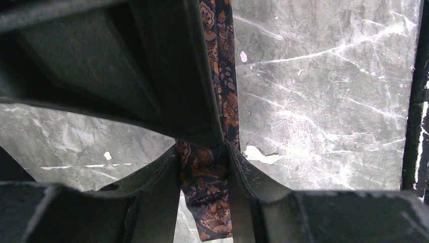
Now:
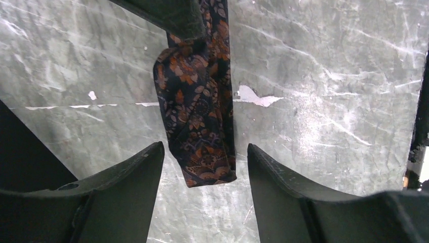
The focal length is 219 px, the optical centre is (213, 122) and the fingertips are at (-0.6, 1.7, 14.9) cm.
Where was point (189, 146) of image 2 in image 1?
[206, 203]
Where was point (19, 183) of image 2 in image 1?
out of view
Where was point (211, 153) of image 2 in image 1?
[224, 207]
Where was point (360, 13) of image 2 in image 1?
[350, 84]
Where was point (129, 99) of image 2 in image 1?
[143, 159]
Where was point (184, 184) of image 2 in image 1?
[197, 236]
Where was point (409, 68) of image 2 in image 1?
[393, 129]
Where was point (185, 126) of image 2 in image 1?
[203, 191]
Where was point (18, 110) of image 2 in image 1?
[33, 169]
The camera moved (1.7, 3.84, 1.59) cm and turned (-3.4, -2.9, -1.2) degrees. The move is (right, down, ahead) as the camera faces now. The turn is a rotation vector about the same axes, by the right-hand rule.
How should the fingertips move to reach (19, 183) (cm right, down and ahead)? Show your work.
Match in image 1: out of view, so can't triangulate
Depth by eye ≈ 15.8 cm
Right of the camera ≈ -14.2 cm
Down from the camera ≈ 4.4 cm
From the fingertips = (right, down, depth) - fingertips = (-14.2, 4.4, 15.8) - (-0.6, 1.7, 14.9) = (-13.6, 2.7, 0.9) cm
Between the fingers? no
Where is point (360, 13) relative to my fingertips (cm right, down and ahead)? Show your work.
Match in image 1: (350, 84)
Lens distortion: small
Corrected for the turn = (350, 84) rotated by (3.4, 2.9, 1.2) degrees = (369, 72)
Disparity in y = 72 - 13 = 59 px
Pixels from centre = 72 - 122 = -50 px
Depth = (focal length × move down - pixels from centre × move ahead) / disparity = (219 × 3.84 - (-50) × 1.59) / 59 = (840.96 - (-79.5)) / 59 = 920.46 / 59 = 15.6 cm
Right of the camera ≈ 10.6 cm
Down from the camera ≈ -7.9 cm
From the fingertips = (right, down, depth) - fingertips = (10.6, -7.9, 15.6) - (-0.6, 1.7, 14.9) = (11.2, -9.6, 0.7) cm
Between the fingers? no
